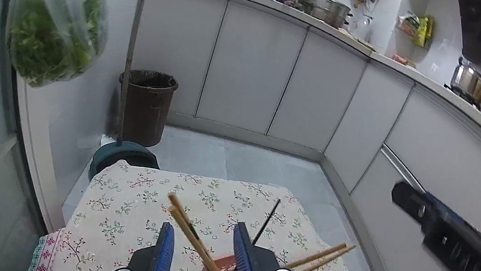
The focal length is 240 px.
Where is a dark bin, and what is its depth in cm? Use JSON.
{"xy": [150, 90], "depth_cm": 88.7}
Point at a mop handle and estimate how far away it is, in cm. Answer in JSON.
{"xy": [126, 72], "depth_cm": 69.7}
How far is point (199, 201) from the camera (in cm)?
50.7
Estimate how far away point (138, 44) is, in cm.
100.8
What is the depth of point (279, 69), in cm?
107.7
